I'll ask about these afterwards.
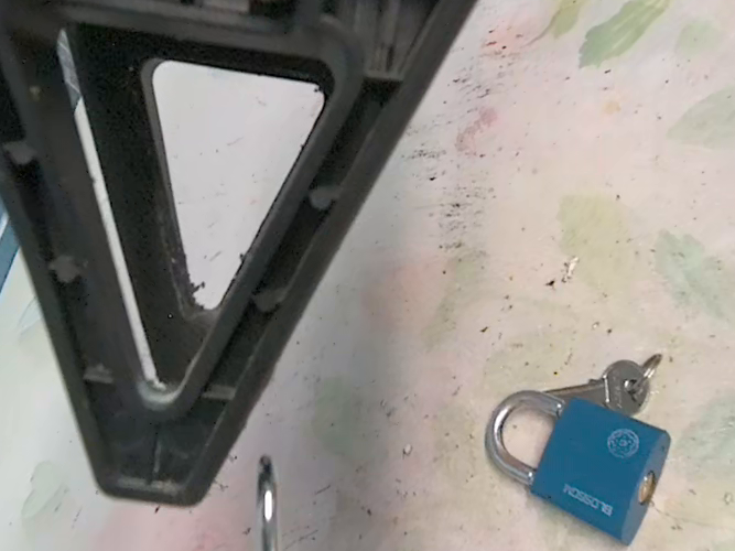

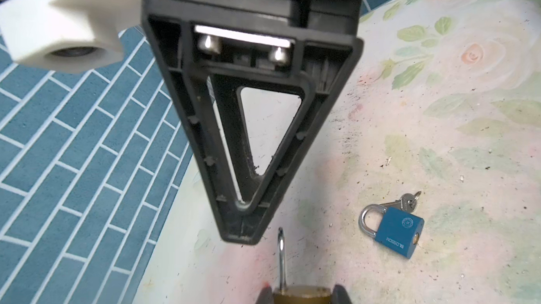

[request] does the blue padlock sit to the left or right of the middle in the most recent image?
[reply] right
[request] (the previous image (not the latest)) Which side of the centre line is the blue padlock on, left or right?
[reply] right
